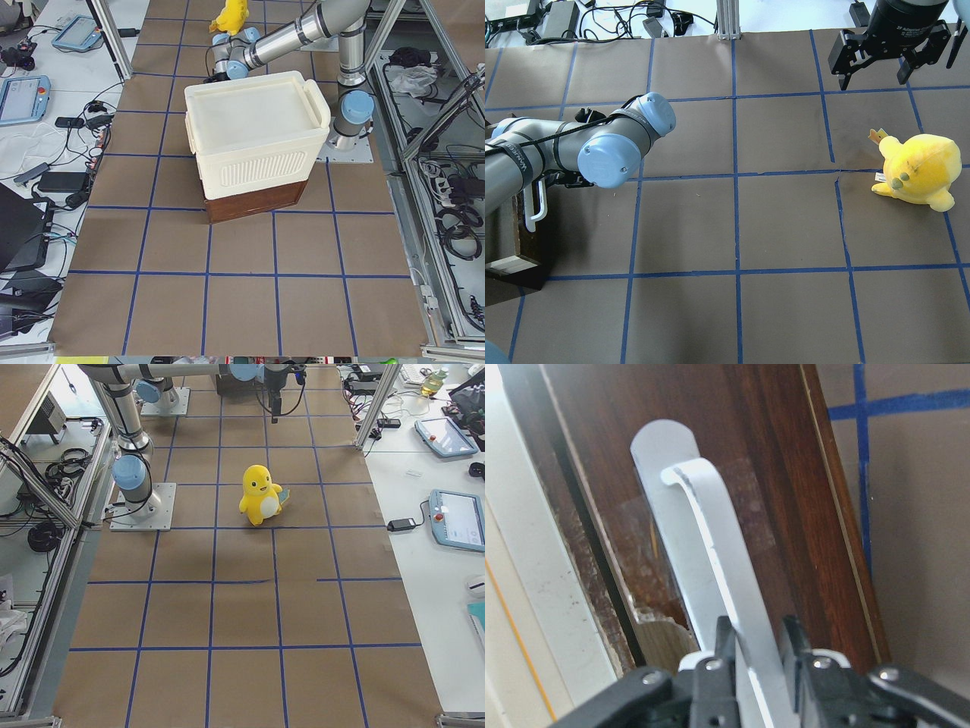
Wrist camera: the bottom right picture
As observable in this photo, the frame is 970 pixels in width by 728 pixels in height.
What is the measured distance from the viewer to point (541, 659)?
0.201 m

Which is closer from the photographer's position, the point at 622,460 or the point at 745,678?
the point at 745,678

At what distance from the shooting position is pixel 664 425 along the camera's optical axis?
159 mm

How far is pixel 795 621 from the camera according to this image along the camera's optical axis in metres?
0.145

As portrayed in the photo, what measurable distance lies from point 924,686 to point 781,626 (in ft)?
0.199

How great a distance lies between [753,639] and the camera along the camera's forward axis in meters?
0.140

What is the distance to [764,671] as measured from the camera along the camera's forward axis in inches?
5.56

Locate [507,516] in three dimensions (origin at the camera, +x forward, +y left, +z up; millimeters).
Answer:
(193, 124, 16)

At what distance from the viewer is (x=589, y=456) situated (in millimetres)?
195

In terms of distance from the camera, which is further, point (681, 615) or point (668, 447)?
point (681, 615)

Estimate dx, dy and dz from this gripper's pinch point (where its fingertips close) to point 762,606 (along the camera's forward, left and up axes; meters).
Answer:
(-0.016, 0.000, 0.014)

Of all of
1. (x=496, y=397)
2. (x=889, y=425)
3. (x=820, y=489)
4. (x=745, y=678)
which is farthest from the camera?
(x=820, y=489)

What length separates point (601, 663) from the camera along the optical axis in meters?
0.214

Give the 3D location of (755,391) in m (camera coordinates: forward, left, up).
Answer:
(0.248, -0.016, 0.107)

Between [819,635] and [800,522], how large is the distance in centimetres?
8.8

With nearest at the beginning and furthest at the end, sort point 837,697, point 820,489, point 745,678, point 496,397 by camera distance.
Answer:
point 837,697 → point 745,678 → point 496,397 → point 820,489

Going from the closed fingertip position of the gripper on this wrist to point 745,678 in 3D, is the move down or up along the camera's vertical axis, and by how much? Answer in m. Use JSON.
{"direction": "down", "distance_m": 0.019}

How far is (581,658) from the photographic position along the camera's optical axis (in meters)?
0.209

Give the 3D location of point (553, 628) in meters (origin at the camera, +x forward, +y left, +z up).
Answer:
(0.204, 0.103, -0.048)

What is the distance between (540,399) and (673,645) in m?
0.158

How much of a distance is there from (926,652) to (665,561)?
215mm

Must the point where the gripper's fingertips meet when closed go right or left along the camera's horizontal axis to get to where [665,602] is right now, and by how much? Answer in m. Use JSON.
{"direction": "left", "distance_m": 0.050}

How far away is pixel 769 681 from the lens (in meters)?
0.142

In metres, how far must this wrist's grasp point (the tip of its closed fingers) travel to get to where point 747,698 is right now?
0.030

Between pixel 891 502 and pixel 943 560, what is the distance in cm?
5.2

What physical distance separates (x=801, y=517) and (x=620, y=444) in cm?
13.6

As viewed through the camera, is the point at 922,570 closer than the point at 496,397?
No
